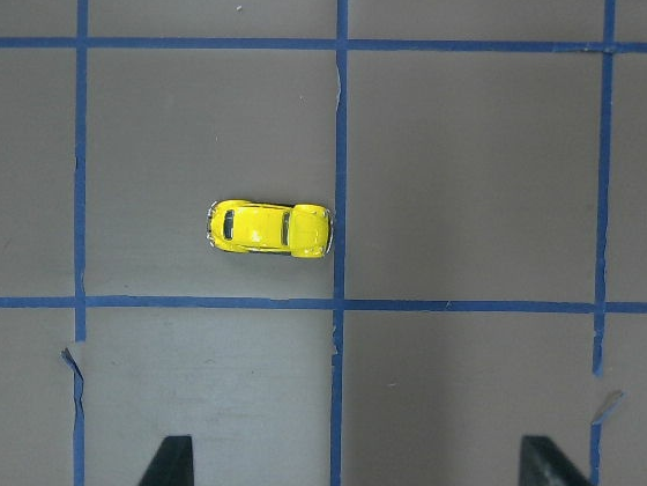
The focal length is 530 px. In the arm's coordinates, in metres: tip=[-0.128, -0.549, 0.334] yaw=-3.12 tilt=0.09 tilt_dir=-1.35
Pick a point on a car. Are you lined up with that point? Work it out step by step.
Car: at (242, 226)
Where the gripper would land: (331, 313)
Offset right in the image ≈ -0.077 m
Offset up in the image ≈ 0.080 m
Image right, in the arm's axes = (cos(yaw), sin(yaw)) = (cos(-3.12), sin(-3.12)) = (-1.000, -0.022)
Image up, in the arm's axes = (-sin(yaw), cos(yaw)) = (0.022, -1.000)
Move = offset right × image right + offset up × image up = -0.077 × (-1.000, -0.022) + 0.080 × (0.022, -1.000) = (0.079, -0.078) m
Target = tip + move = (-0.128, -0.549) + (0.079, -0.078) = (-0.049, -0.627) m
Length of the move = √(0.079² + (-0.078)²) = 0.111 m
Lined up (within 0.02 m)? 0.111 ≥ 0.02, so no
